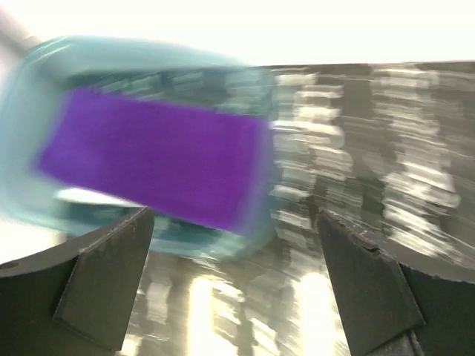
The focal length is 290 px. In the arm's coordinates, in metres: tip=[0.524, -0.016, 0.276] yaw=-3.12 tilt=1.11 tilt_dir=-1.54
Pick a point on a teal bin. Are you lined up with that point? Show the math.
Teal bin: pixel (147, 70)
Going straight down, the gripper lands at: (239, 240)
Error right in the picture ≈ -0.145 m
Error up in the picture ≈ 0.253 m
Picture right, in the arm's axes = (cos(yaw), sin(yaw)) = (cos(-3.12), sin(-3.12)) = (-1.000, -0.022)
Picture up, in the arm's axes = (-sin(yaw), cos(yaw)) = (0.022, -1.000)
Move = error right * picture right + error up * picture up = -0.145 * (-1.000, -0.022) + 0.253 * (0.022, -1.000) = (0.151, -0.250) m
Goal = tip + move = (0.524, -0.016) + (0.151, -0.250) = (0.675, -0.266) m
Distance to move = sqrt(0.151^2 + (-0.250)^2) = 0.292 m
Lined up (within 0.02 m)? 0.292 >= 0.02, so no
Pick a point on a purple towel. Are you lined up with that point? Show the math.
Purple towel: pixel (185, 162)
Going straight down, the gripper lands at: (239, 240)
Error right in the picture ≈ -0.068 m
Error up in the picture ≈ 0.093 m
Picture right, in the arm's axes = (cos(yaw), sin(yaw)) = (cos(-3.12), sin(-3.12)) = (-1.000, -0.022)
Picture up, in the arm's axes = (-sin(yaw), cos(yaw)) = (0.022, -1.000)
Move = error right * picture right + error up * picture up = -0.068 * (-1.000, -0.022) + 0.093 * (0.022, -1.000) = (0.070, -0.092) m
Goal = tip + move = (0.524, -0.016) + (0.070, -0.092) = (0.594, -0.108) m
Distance to move = sqrt(0.070^2 + (-0.092)^2) = 0.116 m
Lined up (within 0.02 m)? 0.116 >= 0.02, so no
